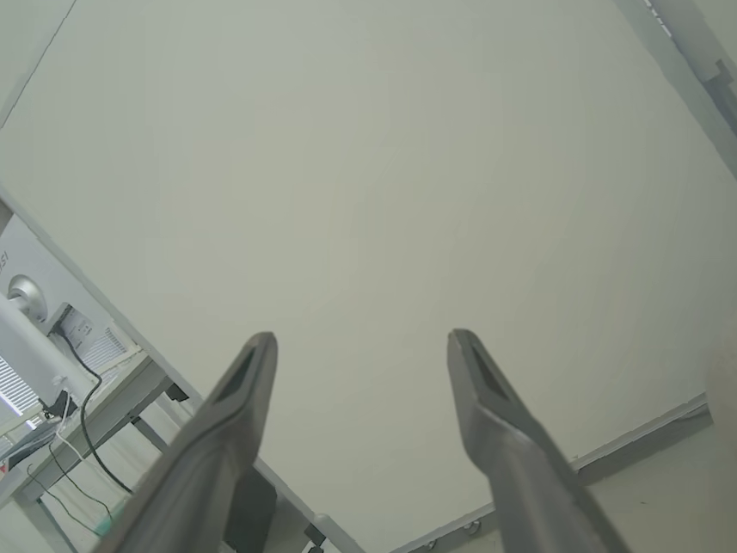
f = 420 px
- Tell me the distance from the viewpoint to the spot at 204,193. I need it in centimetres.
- 71.2 centimetres from the camera.
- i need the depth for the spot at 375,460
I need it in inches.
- Approximately 31.8 inches.
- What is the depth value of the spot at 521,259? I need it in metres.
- The depth is 0.662 metres.
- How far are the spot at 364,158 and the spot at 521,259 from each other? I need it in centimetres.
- roughly 28.7 centimetres
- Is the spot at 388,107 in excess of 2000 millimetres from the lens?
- no
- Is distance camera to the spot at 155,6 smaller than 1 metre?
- yes
